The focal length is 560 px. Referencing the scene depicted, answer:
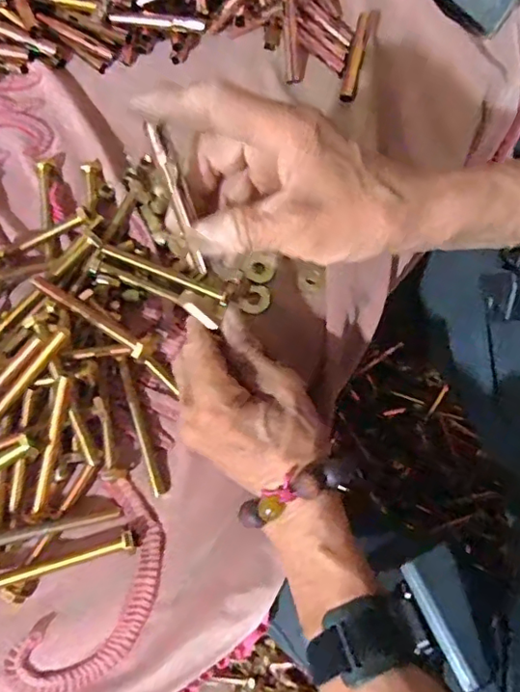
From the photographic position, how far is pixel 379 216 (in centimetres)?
27.3

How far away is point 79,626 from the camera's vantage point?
1.206ft

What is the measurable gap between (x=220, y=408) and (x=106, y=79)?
34.5cm

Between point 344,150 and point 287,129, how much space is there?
3.1 centimetres

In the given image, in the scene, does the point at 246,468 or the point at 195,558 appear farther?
the point at 195,558

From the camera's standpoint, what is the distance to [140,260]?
0.424 m

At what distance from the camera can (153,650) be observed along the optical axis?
0.380 metres

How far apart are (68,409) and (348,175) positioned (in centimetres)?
22.9

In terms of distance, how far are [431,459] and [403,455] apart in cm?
3.4

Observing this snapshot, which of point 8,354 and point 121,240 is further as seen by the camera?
point 121,240

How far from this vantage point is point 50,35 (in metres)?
0.488

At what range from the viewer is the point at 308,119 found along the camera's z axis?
0.264 metres

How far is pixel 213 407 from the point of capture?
0.330 meters

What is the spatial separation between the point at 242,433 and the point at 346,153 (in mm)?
169

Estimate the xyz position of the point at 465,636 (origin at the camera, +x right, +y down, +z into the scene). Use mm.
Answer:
(109, 153, 301)

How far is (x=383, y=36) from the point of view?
0.484 meters

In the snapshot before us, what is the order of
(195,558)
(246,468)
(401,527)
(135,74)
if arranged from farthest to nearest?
1. (401,527)
2. (135,74)
3. (195,558)
4. (246,468)

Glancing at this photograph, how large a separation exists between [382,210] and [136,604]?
0.936 ft

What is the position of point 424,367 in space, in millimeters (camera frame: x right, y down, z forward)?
(229, 30, 772)

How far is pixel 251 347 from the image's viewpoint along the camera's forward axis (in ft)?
1.176

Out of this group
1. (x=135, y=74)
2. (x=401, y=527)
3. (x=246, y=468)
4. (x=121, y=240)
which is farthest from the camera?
(x=401, y=527)

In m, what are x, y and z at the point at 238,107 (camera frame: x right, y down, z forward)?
(-0.010, -0.114, 0.262)
